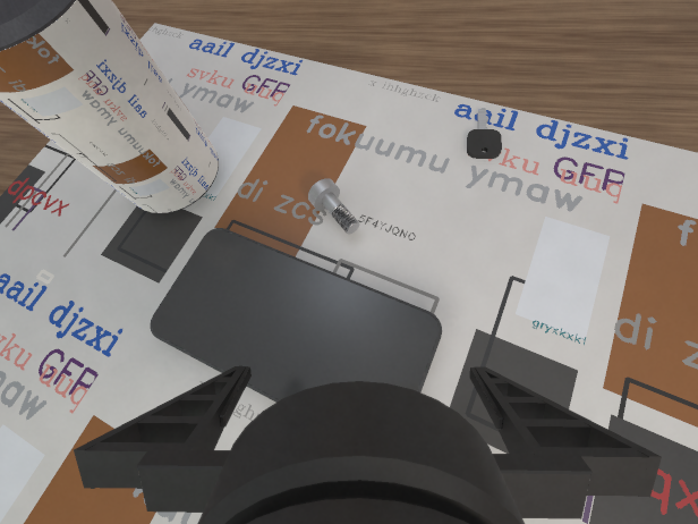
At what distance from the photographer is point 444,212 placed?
210 millimetres

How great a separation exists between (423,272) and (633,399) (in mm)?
114

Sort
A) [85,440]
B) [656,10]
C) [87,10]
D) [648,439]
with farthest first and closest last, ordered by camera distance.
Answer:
[656,10], [85,440], [648,439], [87,10]

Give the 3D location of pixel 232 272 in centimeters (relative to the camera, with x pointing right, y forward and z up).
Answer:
(-6.8, 20.2, -0.6)

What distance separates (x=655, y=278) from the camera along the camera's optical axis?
0.598 ft

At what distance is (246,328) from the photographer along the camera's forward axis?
0.618ft

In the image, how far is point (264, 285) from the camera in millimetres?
196

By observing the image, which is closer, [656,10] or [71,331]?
[71,331]

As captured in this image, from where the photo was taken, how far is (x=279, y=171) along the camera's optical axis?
9.25 inches

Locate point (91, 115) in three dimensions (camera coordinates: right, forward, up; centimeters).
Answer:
(-11.6, 15.4, 6.6)

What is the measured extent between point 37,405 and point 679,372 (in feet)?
1.096

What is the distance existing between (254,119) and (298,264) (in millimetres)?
128

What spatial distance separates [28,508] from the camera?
0.573 feet

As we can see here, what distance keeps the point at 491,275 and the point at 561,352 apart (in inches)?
1.99

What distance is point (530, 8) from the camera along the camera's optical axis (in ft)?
0.877

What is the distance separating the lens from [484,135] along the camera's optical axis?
22.3 cm

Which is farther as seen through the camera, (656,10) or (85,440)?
(656,10)
